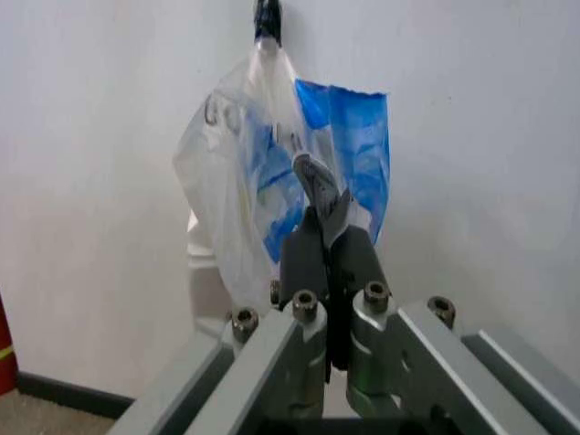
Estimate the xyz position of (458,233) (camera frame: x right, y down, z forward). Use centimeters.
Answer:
(23.4, 1.7, 41.2)

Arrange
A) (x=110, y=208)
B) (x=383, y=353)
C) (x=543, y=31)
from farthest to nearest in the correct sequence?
(x=110, y=208)
(x=543, y=31)
(x=383, y=353)

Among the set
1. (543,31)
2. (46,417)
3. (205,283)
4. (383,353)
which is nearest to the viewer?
(383,353)

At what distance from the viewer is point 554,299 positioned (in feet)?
1.29

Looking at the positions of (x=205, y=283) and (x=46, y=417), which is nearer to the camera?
(x=205, y=283)

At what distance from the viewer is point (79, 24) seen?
0.53 m

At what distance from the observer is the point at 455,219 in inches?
16.14

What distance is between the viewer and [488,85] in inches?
14.71

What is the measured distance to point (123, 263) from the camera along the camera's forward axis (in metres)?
0.60

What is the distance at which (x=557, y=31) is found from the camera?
1.135 feet

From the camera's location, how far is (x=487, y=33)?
0.36m

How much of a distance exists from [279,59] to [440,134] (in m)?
0.24

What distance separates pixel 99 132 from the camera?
0.56 metres

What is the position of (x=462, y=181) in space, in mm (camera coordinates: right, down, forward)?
(233, -37, 400)

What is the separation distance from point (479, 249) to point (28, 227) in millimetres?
899

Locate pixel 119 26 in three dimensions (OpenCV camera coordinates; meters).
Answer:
(-0.297, -0.248, 0.508)

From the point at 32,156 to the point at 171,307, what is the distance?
394 millimetres

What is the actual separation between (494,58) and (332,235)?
372 millimetres

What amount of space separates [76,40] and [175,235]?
0.33 meters

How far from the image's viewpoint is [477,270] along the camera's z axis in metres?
0.41

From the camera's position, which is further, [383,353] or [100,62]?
[100,62]

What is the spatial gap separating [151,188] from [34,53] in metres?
0.32

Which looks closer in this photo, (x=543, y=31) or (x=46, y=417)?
(x=543, y=31)
